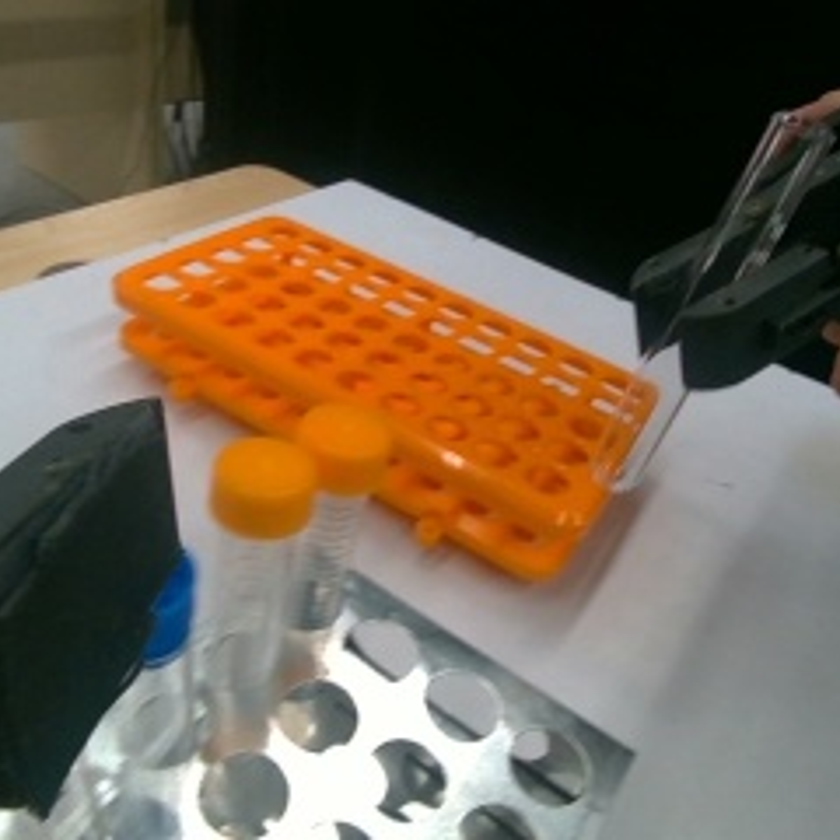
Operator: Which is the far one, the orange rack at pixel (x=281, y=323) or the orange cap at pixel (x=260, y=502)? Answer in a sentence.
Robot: I'd go with the orange rack.
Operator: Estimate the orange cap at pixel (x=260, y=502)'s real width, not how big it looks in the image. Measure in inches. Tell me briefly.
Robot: Around 0.8 inches, I'd say.
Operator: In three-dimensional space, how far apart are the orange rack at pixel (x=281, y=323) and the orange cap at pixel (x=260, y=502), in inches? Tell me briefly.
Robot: Estimated: 8.4 inches.
